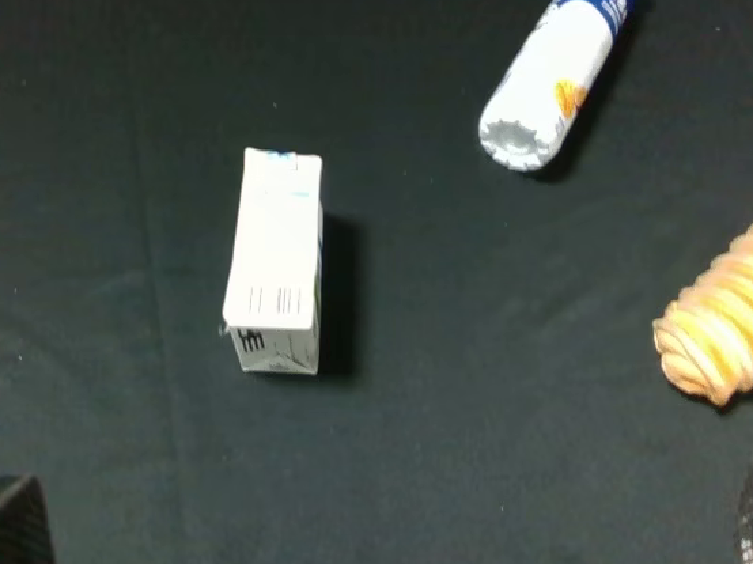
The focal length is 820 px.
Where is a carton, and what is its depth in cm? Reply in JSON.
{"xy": [273, 260], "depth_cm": 40.6}
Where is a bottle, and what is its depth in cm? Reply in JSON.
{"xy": [559, 79], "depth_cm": 48.6}
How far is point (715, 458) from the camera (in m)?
0.438
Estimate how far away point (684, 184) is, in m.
0.514
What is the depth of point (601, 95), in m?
0.541
